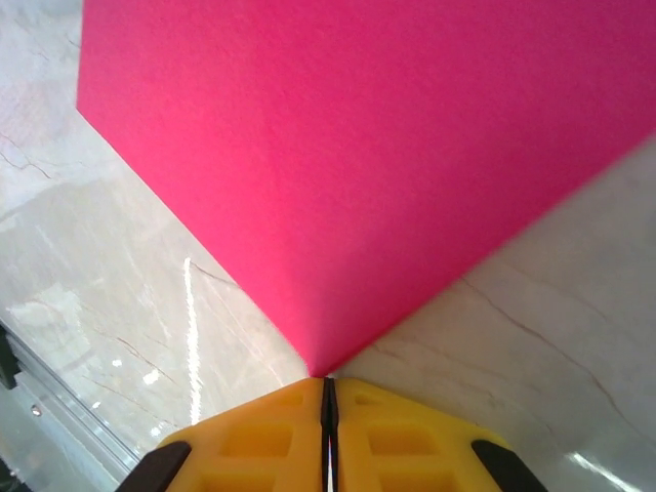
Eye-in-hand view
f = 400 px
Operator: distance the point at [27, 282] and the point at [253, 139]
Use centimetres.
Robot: 18.4 cm
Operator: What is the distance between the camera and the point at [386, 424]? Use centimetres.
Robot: 7.0 cm
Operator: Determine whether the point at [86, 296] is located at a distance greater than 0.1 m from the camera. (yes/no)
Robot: yes
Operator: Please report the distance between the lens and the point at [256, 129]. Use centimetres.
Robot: 7.4 cm
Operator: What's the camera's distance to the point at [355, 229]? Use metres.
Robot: 0.071 m
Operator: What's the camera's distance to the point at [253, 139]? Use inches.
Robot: 3.0 in
